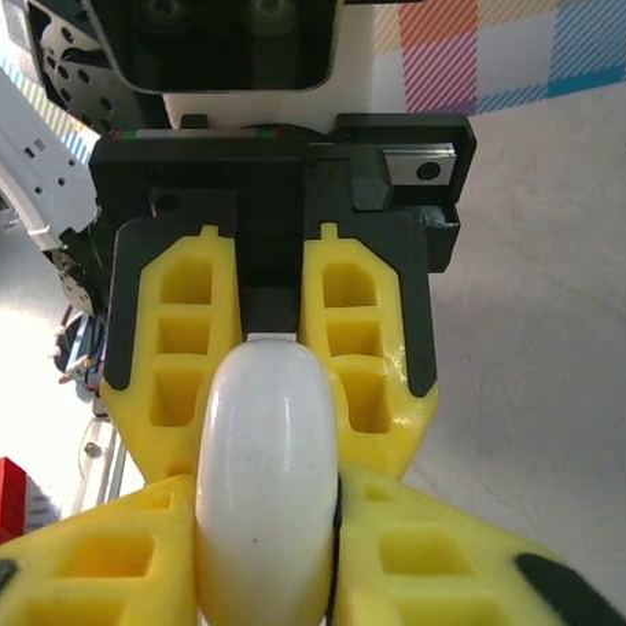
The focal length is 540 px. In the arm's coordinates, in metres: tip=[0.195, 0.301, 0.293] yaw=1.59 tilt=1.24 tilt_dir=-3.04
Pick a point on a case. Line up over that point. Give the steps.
Case: at (265, 475)
Spot straight below the gripper: (264, 501)
Error right in the picture ≈ 0.006 m
Error up in the picture ≈ -0.008 m (measured in the arm's xy plane; from this camera angle, the point appears above the landing spot)
Picture right, in the arm's axes = (cos(yaw), sin(yaw)) = (cos(1.59), sin(1.59)) = (-0.019, 1.000)
Picture up, in the arm's axes = (-sin(yaw), cos(yaw)) = (-1.000, -0.019)
Move = error right × picture right + error up × picture up = 0.006 × (-0.019, 1.000) + (-0.008) × (-1.000, -0.019) = (0.008, 0.006) m
Goal = tip + move = (0.195, 0.301) + (0.008, 0.006) = (0.203, 0.307) m
Length of the move = √(0.008² + 0.006²) = 0.010 m
Lined up before the move (within 0.02 m)? 0.010 < 0.02, so yes
